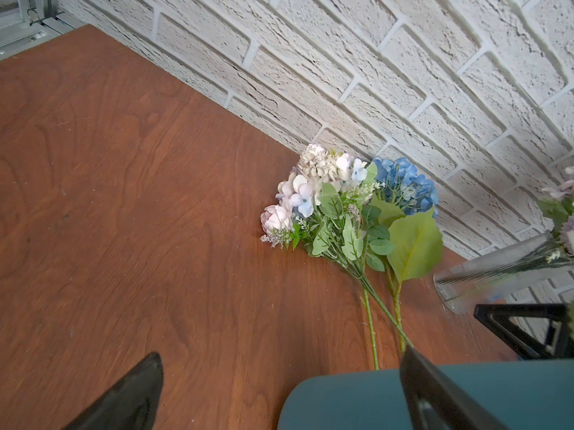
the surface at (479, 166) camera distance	52.7 cm
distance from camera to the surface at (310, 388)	21.8 cm
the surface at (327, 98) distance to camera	45.1 cm
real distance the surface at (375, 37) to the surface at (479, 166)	34.9 cm
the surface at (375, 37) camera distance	38.6 cm
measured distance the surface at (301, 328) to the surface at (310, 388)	7.4 cm
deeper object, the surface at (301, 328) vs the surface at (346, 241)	the surface at (346, 241)
